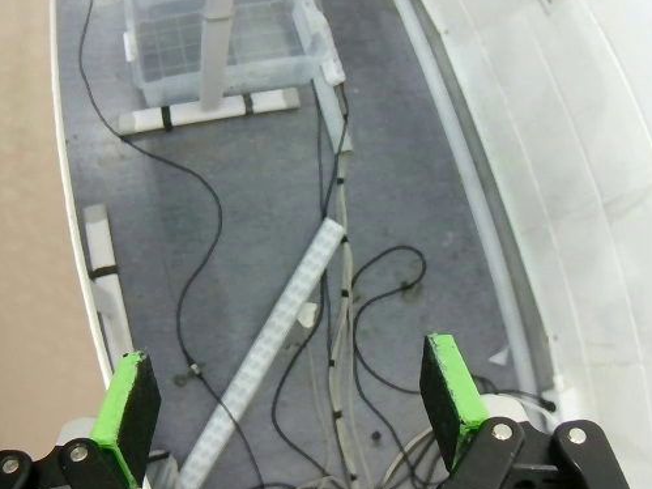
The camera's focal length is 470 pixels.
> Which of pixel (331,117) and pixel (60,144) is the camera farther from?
Looks like pixel (331,117).
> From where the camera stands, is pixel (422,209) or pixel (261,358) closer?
Looks like pixel (261,358).
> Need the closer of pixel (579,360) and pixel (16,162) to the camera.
Pixel (16,162), it seems.
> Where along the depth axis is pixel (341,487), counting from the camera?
I'd say 113 cm.
